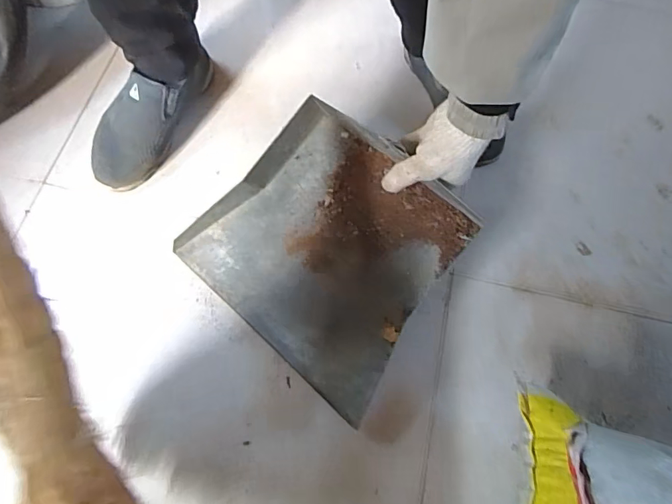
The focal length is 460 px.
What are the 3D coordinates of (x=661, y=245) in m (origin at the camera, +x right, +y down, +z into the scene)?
(0.485, -0.011, 0.683)

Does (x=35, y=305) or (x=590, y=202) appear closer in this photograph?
(x=35, y=305)

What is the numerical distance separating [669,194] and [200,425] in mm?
762

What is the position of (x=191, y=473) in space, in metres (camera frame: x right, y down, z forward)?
(-0.168, 0.258, 0.540)

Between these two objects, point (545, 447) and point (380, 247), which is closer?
point (545, 447)

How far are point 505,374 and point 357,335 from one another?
0.667 feet

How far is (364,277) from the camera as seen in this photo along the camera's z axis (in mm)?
578

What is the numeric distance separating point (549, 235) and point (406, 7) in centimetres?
37.6

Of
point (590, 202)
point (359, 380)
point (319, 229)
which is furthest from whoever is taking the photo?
point (590, 202)

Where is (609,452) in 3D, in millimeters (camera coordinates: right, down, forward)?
(185, 136, 311)

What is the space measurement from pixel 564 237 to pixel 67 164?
74.8 cm

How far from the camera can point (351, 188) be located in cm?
60.0

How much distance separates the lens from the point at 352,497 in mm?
541

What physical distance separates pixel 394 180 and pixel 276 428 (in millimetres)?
332

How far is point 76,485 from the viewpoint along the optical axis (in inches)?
9.64

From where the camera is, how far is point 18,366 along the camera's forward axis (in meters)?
0.266

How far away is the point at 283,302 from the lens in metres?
0.592

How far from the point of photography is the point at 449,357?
1.977 feet

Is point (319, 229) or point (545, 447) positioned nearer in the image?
point (545, 447)

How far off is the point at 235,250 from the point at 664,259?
0.617 meters

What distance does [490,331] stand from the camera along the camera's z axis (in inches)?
24.41

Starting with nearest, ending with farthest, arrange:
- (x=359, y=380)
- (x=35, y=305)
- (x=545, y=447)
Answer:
(x=35, y=305) < (x=545, y=447) < (x=359, y=380)

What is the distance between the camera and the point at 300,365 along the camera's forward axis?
1.857 feet
